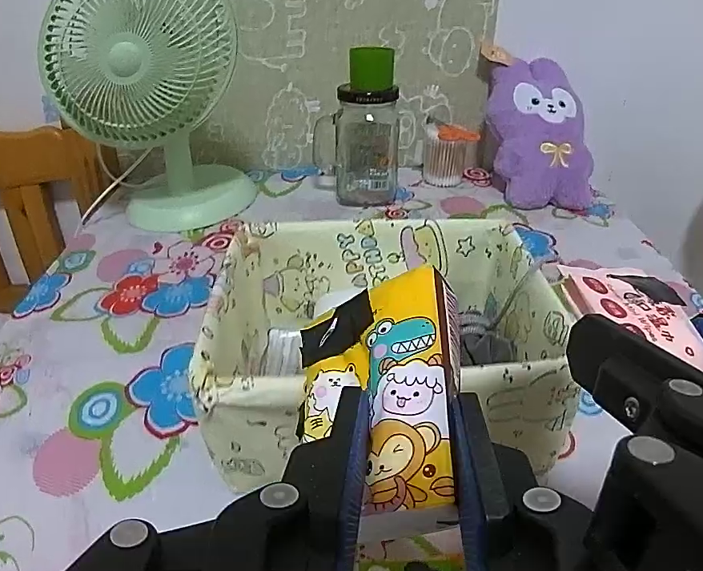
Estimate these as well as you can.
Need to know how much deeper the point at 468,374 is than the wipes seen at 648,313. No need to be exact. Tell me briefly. 93 millimeters, approximately.
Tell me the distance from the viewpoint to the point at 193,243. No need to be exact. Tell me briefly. Depth: 513 millimeters.
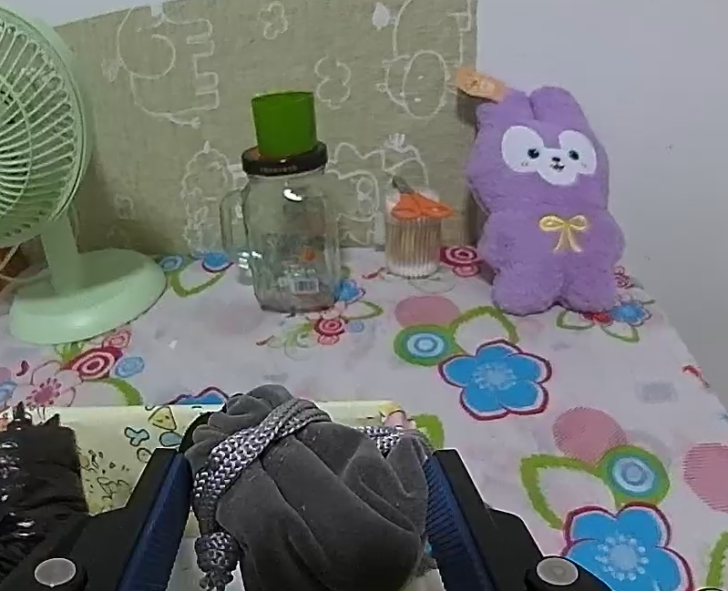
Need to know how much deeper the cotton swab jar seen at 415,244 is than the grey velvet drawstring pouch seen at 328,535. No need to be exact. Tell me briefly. 431 millimeters, approximately.
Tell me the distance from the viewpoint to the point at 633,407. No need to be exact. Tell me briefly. Depth: 364 millimeters.
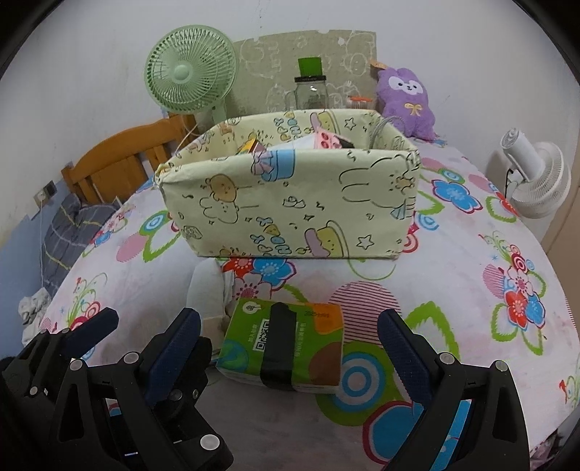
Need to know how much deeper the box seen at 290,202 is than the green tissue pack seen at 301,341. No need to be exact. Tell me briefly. 29 millimeters, approximately.
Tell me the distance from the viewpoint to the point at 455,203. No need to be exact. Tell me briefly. Depth: 227 millimeters.
